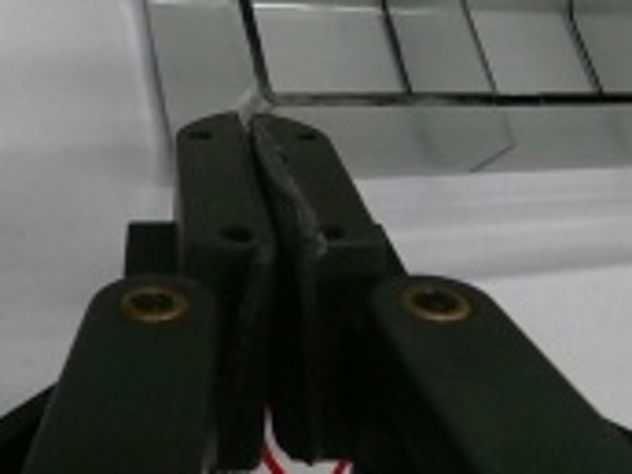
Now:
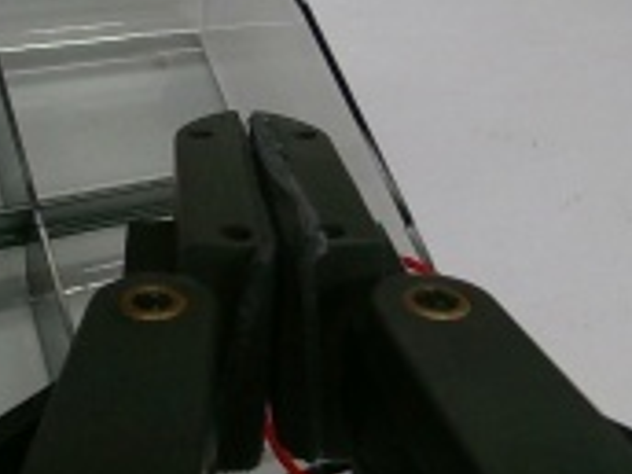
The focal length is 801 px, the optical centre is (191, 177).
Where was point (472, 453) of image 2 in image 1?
on the gripper
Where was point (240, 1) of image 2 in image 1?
out of view
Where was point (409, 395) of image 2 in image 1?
on the gripper
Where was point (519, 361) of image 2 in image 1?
on the gripper
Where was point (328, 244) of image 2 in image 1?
on the gripper
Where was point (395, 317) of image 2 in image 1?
on the gripper
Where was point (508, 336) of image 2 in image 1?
on the gripper
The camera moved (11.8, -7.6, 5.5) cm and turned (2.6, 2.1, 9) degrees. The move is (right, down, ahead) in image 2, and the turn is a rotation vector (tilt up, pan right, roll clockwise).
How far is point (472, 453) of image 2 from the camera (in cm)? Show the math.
Same point in image 1: it moves with the camera, so can't triangulate
Depth by eye ~ 5.7 cm
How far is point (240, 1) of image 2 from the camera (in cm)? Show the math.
Same point in image 1: out of view, so can't triangulate
Depth by eye ~ 18.7 cm
